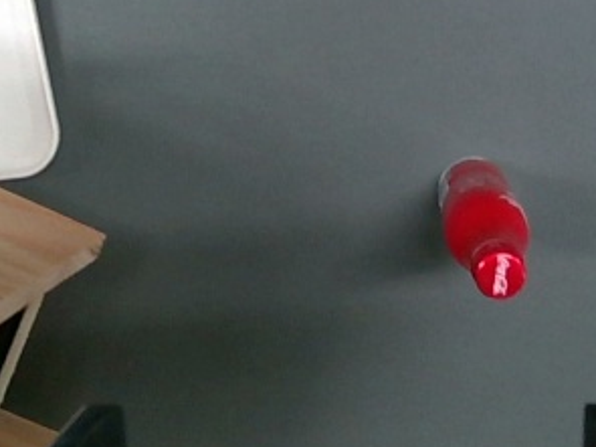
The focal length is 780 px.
The image puts the spot at pixel (61,69) at a depth of 59.9 cm.
In camera coordinates, the spot at pixel (322,346) has a depth of 63.5 cm.
Seen from the camera, the spot at pixel (259,65) lies at a depth of 57.9 cm.
The spot at pixel (255,443) lies at roughly 66.6 cm from the camera.
